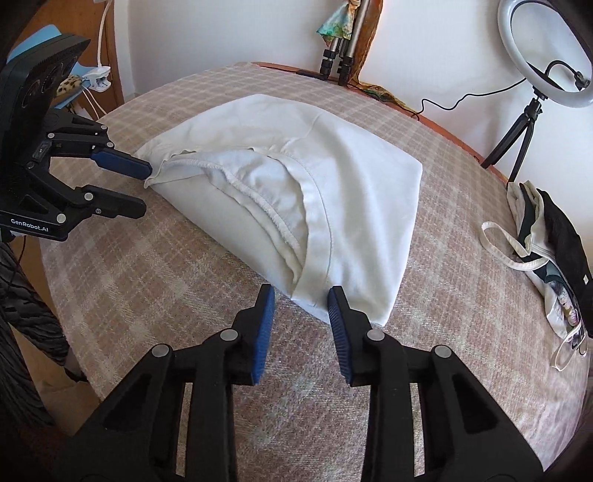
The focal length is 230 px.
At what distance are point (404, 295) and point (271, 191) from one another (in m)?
0.12

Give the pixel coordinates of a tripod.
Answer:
[530,114]

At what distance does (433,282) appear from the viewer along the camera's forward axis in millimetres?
157

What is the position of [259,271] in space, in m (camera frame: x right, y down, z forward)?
(-0.023, 0.023, 0.137)

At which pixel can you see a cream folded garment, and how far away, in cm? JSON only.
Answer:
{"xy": [334, 193], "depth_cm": 15.7}

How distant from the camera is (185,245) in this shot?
0.15m

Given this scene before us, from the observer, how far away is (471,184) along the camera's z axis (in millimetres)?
262

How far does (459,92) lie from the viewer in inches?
12.61

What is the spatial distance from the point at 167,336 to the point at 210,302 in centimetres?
3.5

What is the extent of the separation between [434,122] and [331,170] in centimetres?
42.2

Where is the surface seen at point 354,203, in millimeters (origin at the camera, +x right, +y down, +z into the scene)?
(38, -21, 153)

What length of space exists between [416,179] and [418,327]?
0.442 ft

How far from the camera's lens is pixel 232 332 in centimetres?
7.7

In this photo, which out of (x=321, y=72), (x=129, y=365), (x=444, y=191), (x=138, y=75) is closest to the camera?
(x=129, y=365)

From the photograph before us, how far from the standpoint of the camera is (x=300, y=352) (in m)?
0.12

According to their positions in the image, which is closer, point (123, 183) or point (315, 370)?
point (315, 370)

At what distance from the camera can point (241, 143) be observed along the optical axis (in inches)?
7.25

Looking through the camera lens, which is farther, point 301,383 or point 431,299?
point 431,299

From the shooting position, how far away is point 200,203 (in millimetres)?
149
